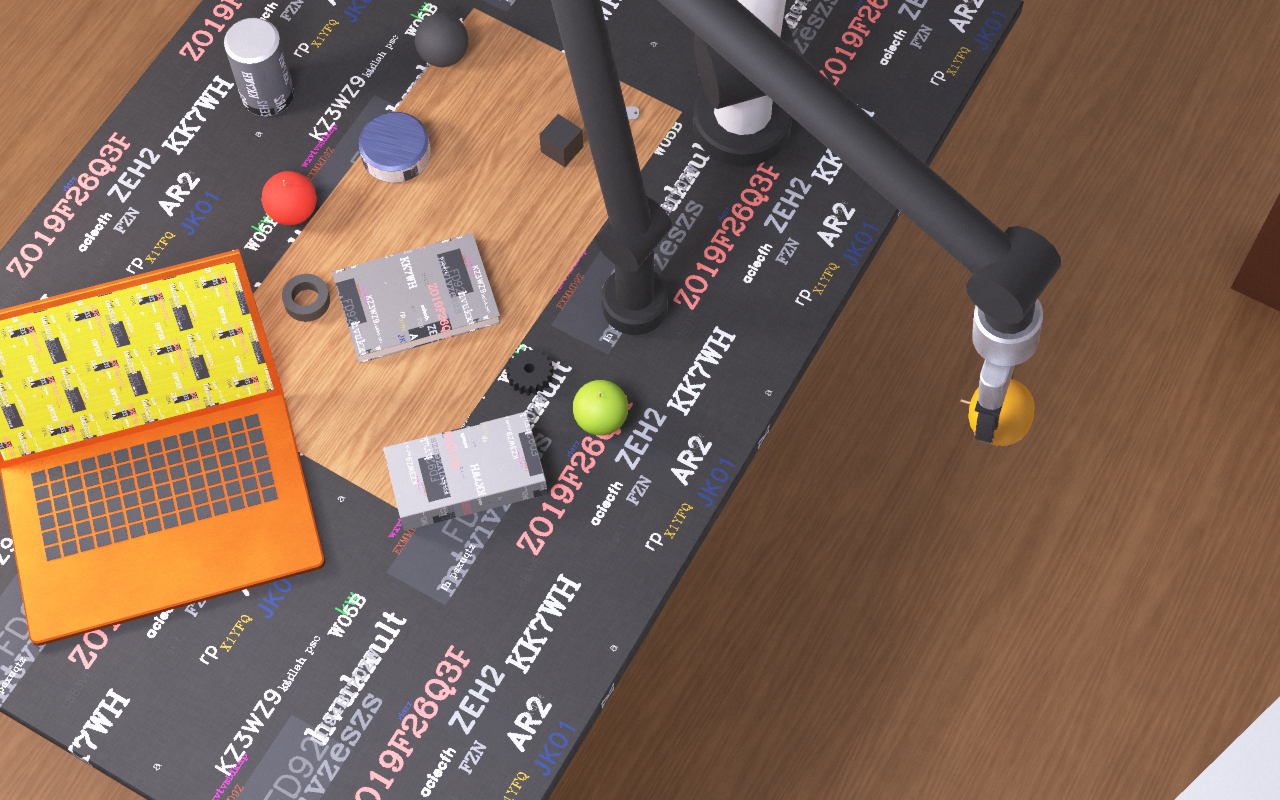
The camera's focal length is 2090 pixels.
Prompt: What's the depth to the laptop at column 147, row 449? Answer in m.
Response: 2.38

Prompt: is the ball at column 441, row 40 closer than 1 m to the camera
Reply YES or NO.
Response: NO.

Prompt: What's the camera's distance to the surface at column 29, row 735? Answer in m.
Response: 3.05

Prompt: If you measured from the camera, would the surface at column 1100, row 678 or the surface at column 194, row 485 be closer?
Response: surface at column 194, row 485

Prompt: Give the depth of the surface at column 1205, row 731 relative to the camera. Answer in m.
Response: 3.04

Prompt: Estimate how far from the lens the surface at column 930, row 757 is. Answer in m.
Response: 3.03

Prompt: Is the gear at column 532, row 378 at less than 5.3 m from the camera? Reply YES or NO.
Response: YES.

Prompt: The surface at column 212, row 427 — depth? Answer in m.
Response: 2.39

